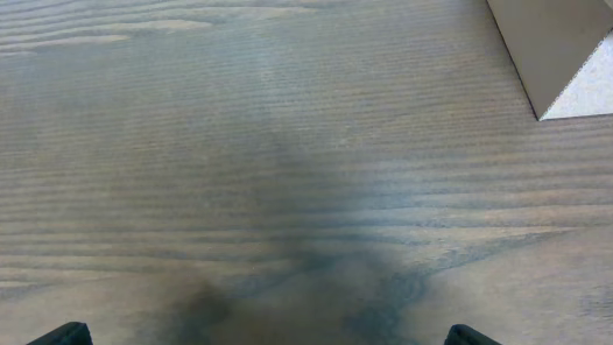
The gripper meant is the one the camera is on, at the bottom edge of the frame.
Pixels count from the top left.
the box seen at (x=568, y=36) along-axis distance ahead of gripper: 12.3cm
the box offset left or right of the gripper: 14.4cm right
